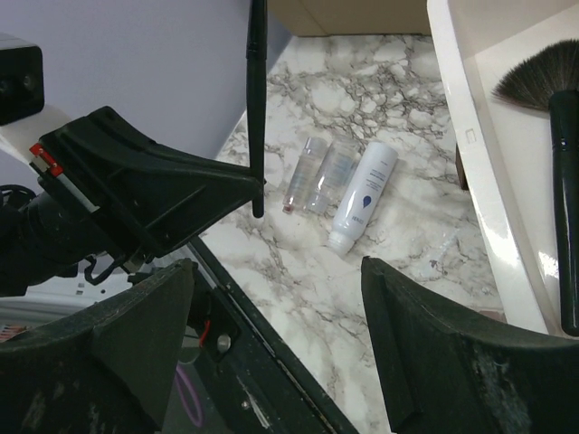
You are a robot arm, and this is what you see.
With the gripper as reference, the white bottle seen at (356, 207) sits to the right.
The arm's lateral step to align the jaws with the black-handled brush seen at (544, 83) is 17cm right.
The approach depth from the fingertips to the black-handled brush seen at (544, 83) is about 14cm.
